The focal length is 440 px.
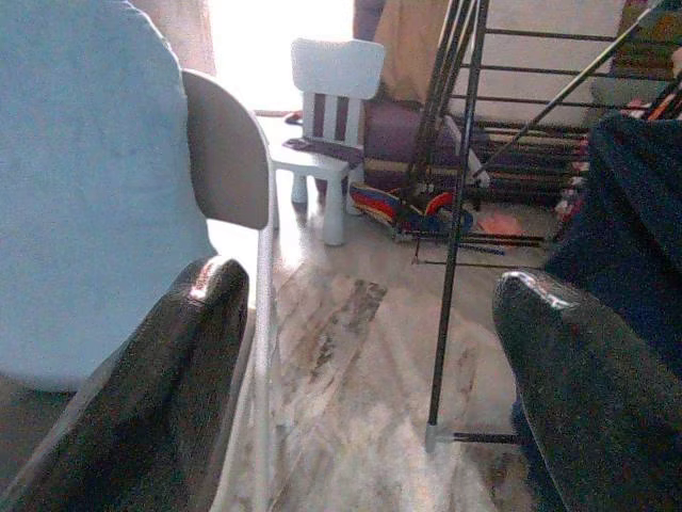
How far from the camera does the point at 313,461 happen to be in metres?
0.880

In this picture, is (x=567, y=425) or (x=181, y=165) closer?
(x=567, y=425)

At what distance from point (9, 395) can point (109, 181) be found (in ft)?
0.959

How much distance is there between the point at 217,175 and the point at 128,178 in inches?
4.15

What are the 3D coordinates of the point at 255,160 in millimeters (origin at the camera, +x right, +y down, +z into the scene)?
(-114, -117, 539)

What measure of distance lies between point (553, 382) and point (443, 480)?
90.7cm

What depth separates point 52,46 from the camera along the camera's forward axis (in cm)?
43.7

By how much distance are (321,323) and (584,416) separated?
1147 millimetres

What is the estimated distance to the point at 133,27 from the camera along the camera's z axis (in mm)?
452

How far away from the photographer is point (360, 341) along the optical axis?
1.155 metres

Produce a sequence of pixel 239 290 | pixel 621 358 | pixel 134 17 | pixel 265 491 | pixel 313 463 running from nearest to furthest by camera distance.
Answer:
pixel 621 358, pixel 239 290, pixel 134 17, pixel 265 491, pixel 313 463

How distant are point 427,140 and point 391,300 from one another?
0.470m

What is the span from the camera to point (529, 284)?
3.60 inches

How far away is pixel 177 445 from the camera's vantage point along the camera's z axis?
0.064 metres

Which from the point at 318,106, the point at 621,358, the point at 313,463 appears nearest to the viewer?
the point at 621,358

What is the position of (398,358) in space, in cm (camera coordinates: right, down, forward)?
(13.2, 26.9, 111.3)

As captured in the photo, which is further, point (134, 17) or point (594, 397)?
point (134, 17)

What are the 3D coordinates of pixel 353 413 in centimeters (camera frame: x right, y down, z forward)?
(1.5, 35.9, 97.5)

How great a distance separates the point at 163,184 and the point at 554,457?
476 mm

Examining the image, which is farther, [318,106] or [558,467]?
[318,106]

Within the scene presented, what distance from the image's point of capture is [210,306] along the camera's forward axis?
0.250 ft

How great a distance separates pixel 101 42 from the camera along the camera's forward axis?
0.443 meters

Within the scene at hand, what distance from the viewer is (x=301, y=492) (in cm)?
82.7
